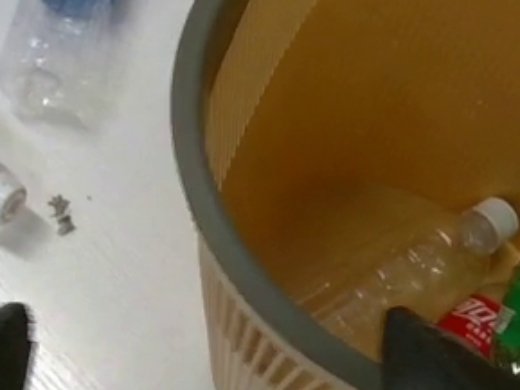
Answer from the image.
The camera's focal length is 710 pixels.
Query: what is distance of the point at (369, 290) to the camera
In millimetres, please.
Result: 437 mm
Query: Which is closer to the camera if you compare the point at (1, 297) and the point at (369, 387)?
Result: The point at (369, 387)
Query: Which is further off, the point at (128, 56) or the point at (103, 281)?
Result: The point at (128, 56)
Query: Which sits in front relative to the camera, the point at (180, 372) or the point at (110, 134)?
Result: The point at (180, 372)
